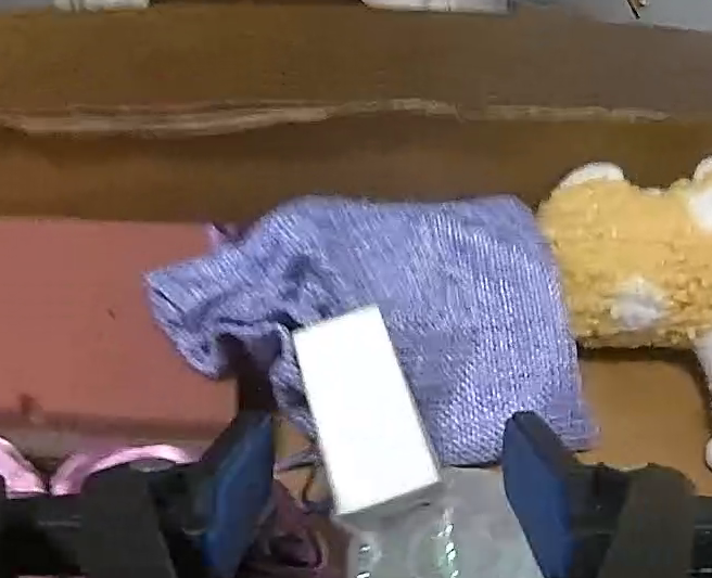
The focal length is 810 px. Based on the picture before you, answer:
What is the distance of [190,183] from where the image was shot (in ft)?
0.77

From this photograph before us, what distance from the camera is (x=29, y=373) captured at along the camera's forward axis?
19.6cm

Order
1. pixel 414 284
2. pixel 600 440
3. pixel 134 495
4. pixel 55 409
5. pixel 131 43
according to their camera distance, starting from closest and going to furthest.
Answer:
pixel 134 495
pixel 55 409
pixel 414 284
pixel 600 440
pixel 131 43

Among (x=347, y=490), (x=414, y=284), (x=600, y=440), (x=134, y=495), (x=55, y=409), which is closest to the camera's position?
(x=134, y=495)

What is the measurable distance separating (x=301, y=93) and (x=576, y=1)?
120.8cm

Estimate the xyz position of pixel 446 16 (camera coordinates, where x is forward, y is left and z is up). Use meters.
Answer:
(0.429, -0.050, 0.150)

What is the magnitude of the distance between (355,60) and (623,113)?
0.16m

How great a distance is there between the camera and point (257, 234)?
213mm

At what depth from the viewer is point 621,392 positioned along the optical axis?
25.8 cm

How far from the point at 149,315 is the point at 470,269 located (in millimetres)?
92

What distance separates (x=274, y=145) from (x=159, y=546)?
165 millimetres

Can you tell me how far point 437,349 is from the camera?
222mm

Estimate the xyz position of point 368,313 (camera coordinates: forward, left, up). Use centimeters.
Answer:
(17.5, -0.3, -0.5)

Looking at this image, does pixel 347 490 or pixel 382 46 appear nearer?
pixel 347 490

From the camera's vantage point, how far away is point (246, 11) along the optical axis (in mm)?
401

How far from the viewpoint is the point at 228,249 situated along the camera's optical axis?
8.20 inches

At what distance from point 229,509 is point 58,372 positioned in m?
0.10

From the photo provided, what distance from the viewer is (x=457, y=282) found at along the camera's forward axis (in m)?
0.23

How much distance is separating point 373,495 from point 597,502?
56mm

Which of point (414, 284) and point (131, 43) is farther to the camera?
point (131, 43)

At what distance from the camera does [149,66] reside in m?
0.35

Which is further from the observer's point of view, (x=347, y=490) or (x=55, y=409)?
(x=55, y=409)

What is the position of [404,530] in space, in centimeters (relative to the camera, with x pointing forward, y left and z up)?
(15.5, -0.9, -4.8)
